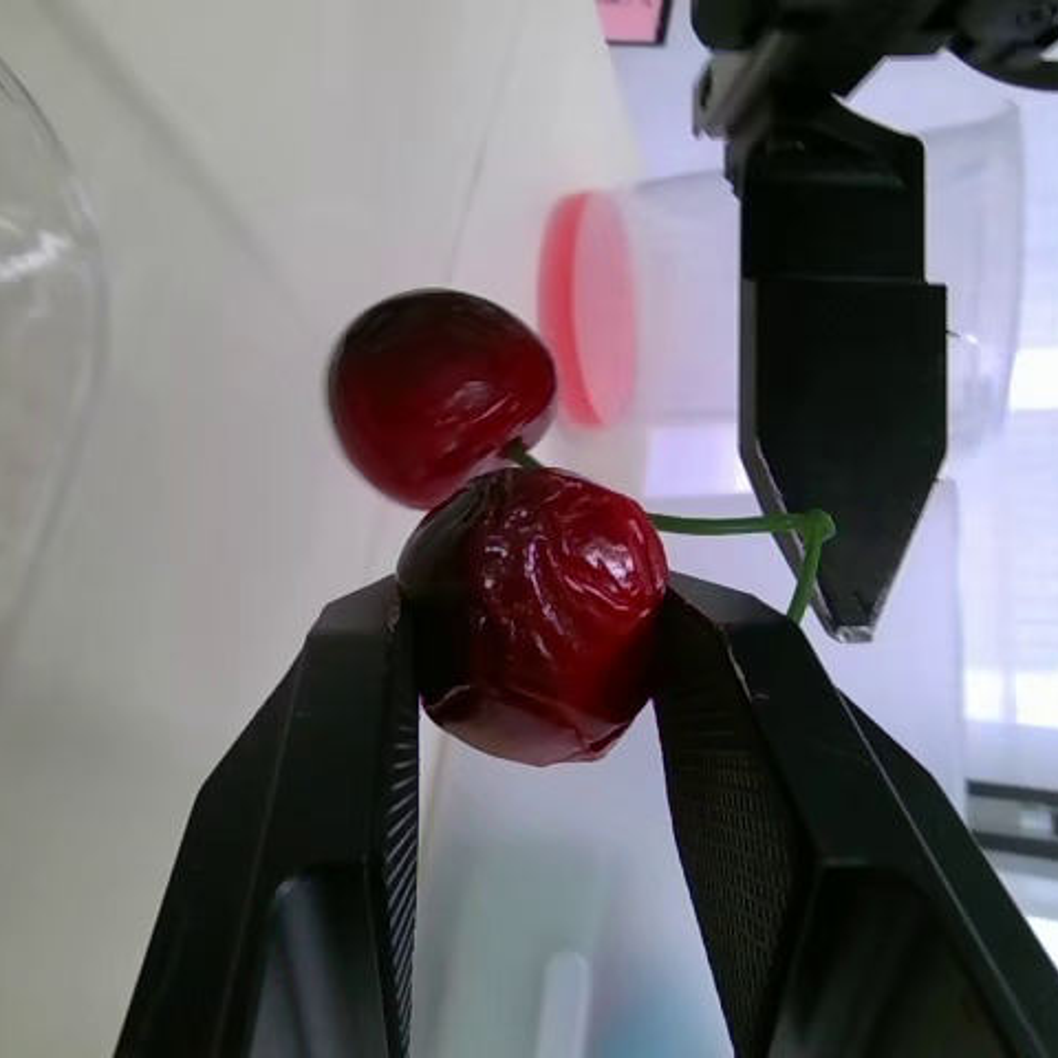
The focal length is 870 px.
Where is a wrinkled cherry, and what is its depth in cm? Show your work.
Pixel: (439, 380)
Opposite edges: (342, 444), (530, 328)
Apparent span = sqrt((530 - 342)^2 + (444 - 328)^2) = 221 px
Physical span: about 3.0 cm
Depth = focal length * physical span / apparent span = 870 * 3.0 / 221 = 11.8 cm
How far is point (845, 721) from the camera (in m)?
0.07
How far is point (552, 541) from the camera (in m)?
0.08
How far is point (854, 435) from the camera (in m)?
0.12
